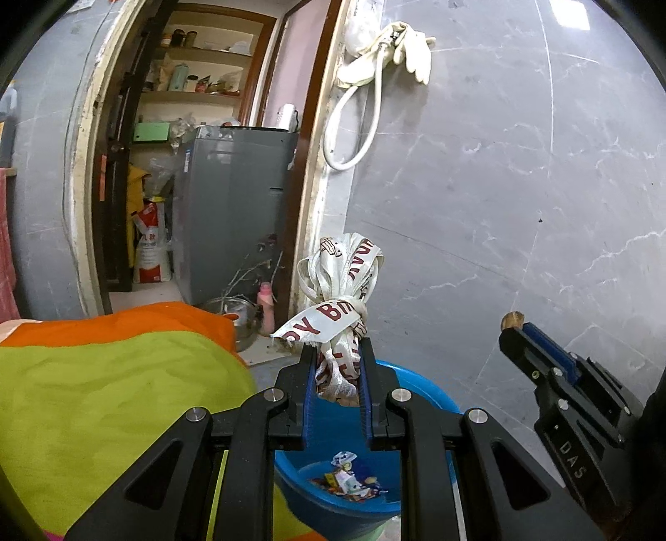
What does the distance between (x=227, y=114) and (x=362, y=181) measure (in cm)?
152.1

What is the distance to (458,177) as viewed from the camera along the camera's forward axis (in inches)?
20.88

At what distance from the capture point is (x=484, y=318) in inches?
20.39

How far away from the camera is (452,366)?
1.945 feet

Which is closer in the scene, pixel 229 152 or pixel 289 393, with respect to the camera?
pixel 289 393

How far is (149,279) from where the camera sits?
125.6 cm

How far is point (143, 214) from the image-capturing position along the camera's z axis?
1.136 m

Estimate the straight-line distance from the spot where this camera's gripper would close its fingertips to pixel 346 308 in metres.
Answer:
0.028

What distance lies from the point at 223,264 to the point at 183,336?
895 mm

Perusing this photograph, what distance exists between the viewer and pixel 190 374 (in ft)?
0.594

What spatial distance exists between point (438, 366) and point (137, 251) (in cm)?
161.3

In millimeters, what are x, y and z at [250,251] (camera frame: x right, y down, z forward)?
(-380, -133, 1105)

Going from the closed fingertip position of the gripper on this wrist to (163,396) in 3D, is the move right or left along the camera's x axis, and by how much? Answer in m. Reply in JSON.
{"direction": "left", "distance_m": 0.131}

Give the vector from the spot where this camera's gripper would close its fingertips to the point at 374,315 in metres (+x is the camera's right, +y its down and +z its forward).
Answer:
(0.127, 0.077, 0.684)

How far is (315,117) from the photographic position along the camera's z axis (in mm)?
707

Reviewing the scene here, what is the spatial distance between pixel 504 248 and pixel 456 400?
415 millimetres

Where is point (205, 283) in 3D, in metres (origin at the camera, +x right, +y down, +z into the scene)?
(-0.562, 0.011, 1.016)

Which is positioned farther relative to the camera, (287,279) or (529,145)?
(287,279)

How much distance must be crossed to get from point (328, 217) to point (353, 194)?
0.385 ft

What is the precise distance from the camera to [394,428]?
0.066m

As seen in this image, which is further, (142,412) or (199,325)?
(199,325)

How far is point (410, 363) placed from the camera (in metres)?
0.708

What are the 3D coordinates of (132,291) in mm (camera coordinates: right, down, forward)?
(-1170, 66, 1141)

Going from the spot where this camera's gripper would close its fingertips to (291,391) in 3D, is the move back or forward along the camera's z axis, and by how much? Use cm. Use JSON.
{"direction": "back", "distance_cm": 4.8}

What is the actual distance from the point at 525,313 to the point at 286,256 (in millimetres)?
788

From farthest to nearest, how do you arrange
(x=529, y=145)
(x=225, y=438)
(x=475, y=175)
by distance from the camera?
(x=475, y=175) > (x=529, y=145) > (x=225, y=438)

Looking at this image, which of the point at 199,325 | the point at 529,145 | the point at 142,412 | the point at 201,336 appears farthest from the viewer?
the point at 529,145
